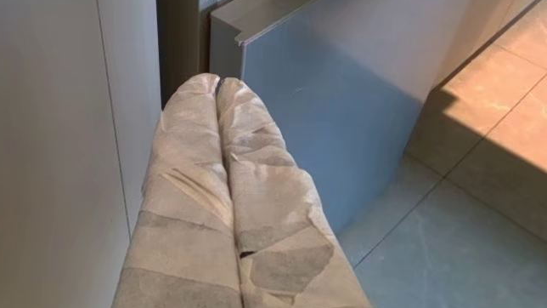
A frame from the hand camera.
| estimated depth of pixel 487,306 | 125.7 cm |
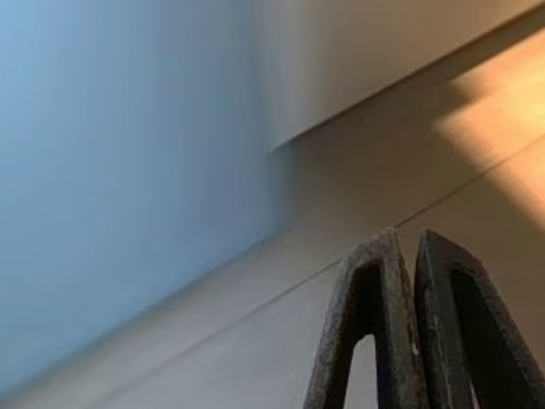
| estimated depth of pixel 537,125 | 137.9 cm |
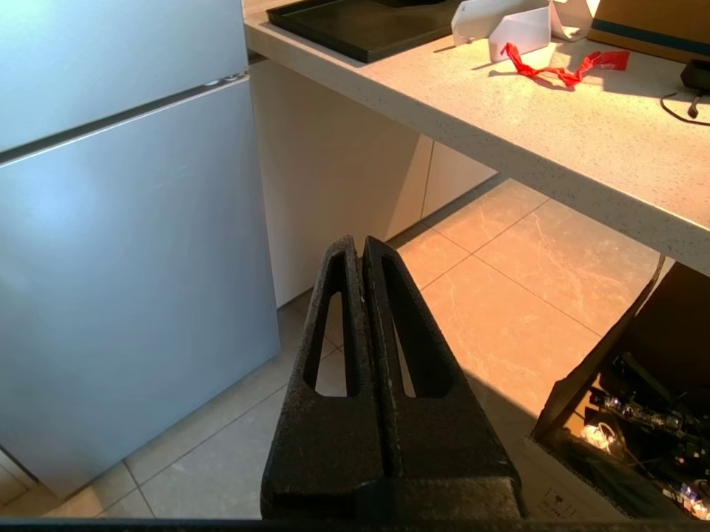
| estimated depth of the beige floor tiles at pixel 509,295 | 145.7 cm |
